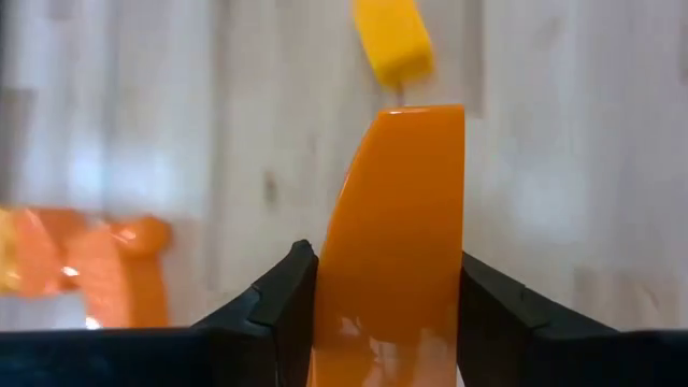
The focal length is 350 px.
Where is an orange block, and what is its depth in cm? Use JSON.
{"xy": [392, 237], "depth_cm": 8.5}
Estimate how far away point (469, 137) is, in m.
0.190
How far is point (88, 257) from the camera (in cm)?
22.5
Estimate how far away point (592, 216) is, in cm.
17.1
